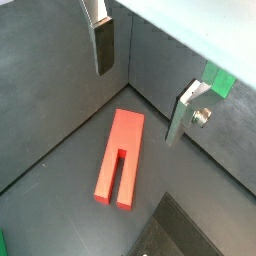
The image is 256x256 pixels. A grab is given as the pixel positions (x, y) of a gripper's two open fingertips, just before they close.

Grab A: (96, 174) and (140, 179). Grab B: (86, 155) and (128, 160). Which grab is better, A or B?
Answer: A

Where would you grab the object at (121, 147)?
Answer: [[102, 150], [143, 162]]

